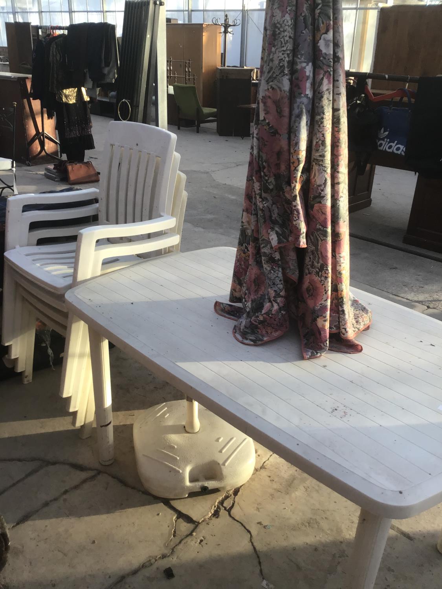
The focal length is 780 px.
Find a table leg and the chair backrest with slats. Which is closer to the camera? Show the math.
Table leg: pixel (102, 396), depth: about 319.9 cm
Chair backrest with slats: pixel (136, 173), depth: about 380.7 cm
Comparison: 319.9 < 380.7
Closer to the camera: table leg
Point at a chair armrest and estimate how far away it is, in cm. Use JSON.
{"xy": [108, 250], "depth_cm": 327.9}
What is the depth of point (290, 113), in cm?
265.6
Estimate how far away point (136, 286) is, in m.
3.22
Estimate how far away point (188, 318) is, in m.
2.99
